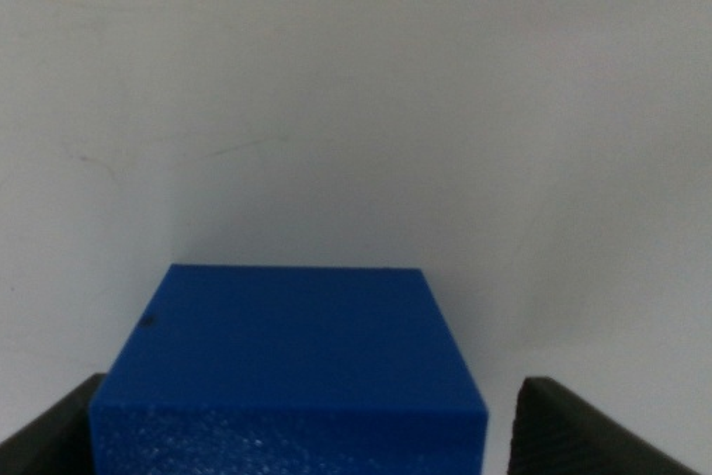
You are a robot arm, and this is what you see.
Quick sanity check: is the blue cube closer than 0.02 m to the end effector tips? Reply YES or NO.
NO

